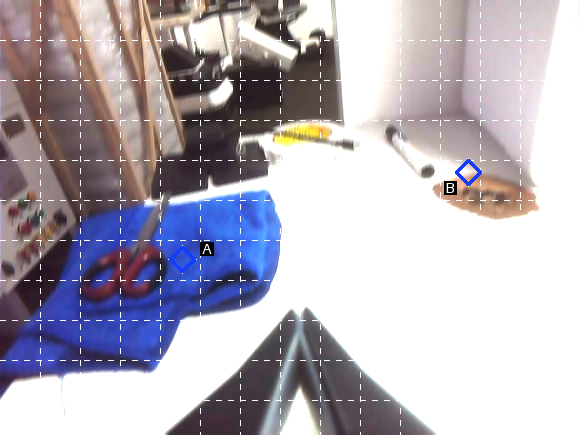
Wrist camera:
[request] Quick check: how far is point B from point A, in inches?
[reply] 13.6 in
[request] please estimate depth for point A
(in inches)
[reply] 15.5 in
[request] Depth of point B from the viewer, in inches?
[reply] 19.5 in
